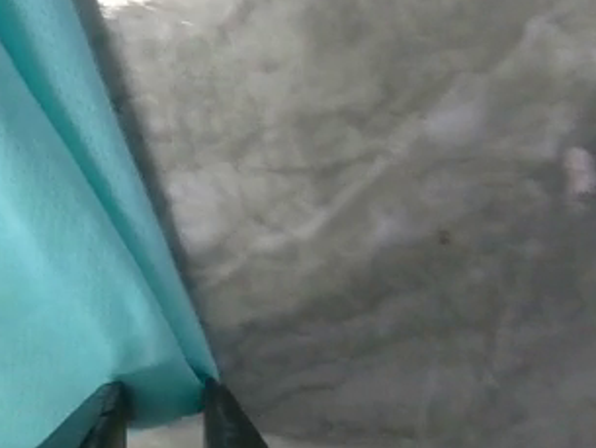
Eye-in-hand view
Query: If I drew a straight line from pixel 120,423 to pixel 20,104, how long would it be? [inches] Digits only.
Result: 2
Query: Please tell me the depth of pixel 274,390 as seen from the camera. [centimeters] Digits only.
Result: 14
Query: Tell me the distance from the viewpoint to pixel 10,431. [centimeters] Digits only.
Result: 15
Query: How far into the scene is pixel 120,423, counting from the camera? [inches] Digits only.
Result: 5
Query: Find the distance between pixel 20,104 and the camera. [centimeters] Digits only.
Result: 12
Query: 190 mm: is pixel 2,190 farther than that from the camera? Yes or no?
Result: No.
